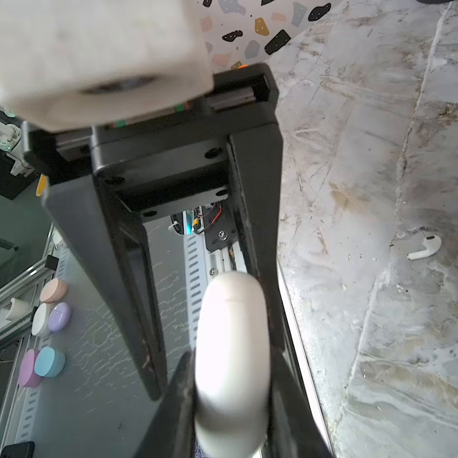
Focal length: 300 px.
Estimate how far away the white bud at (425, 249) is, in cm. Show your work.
True size ~ 2.9 cm
Edges: (416, 259), (438, 236)
Size in the image = sqrt((438 - 416)**2 + (259 - 236)**2) = 32 px
Distance from the camera = focal length * true size / size in the image = 300 * 2.9 / 32 = 27.2 cm
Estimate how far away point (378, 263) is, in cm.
31.3
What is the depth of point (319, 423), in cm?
27.7
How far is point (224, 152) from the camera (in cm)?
12.6
